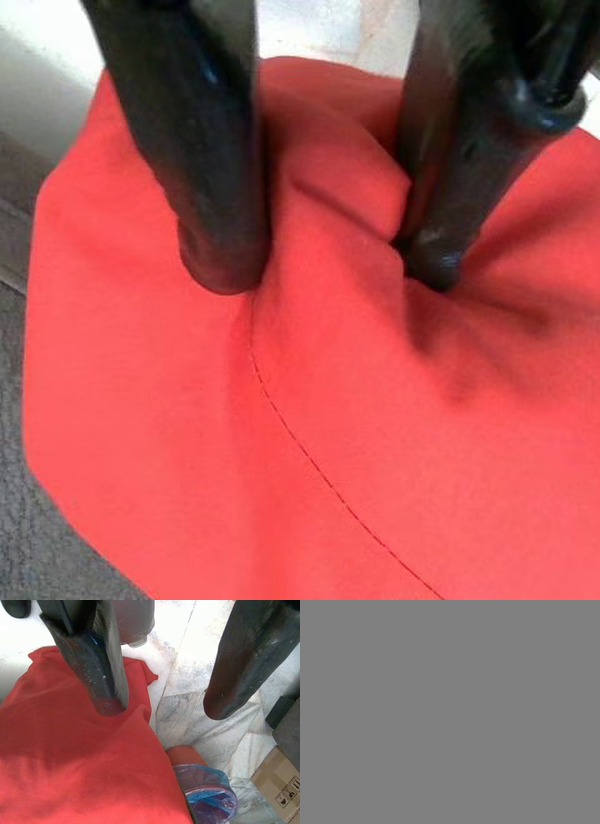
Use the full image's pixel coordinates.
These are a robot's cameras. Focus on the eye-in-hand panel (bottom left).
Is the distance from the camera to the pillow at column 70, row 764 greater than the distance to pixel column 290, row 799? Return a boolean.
False
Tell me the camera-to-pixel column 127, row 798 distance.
21.0cm
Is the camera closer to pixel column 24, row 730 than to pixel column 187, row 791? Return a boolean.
True
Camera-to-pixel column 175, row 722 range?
74.0cm
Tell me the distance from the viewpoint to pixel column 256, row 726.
80.7cm
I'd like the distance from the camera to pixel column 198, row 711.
73.0cm
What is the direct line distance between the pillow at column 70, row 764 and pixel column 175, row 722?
56.1cm
